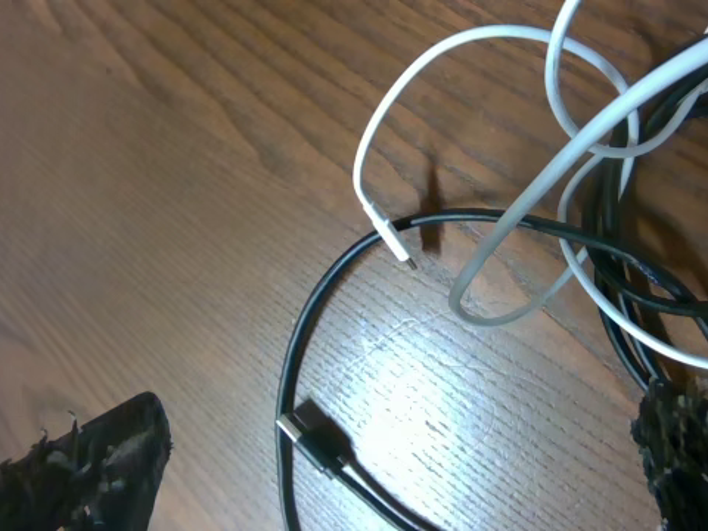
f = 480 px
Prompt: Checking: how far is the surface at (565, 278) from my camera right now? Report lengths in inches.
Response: Maybe 5.9 in.

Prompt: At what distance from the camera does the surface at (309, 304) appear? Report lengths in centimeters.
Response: Maybe 21.0 cm.

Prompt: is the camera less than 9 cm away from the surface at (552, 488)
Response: no

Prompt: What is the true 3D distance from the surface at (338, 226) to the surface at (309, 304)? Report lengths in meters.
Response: 0.036 m

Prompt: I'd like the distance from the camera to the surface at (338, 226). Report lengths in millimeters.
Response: The surface at (338, 226) sits about 205 mm away.

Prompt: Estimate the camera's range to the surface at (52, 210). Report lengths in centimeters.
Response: About 29.5 cm from the camera.

